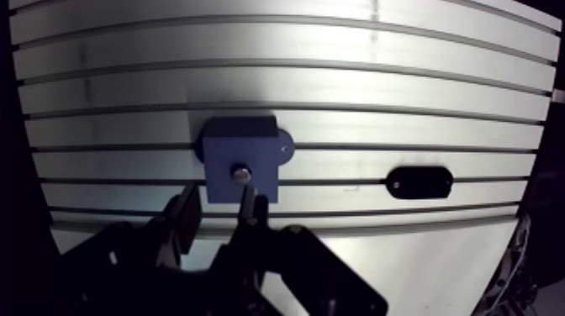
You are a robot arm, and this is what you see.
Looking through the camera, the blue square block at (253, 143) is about 310 millimeters away.
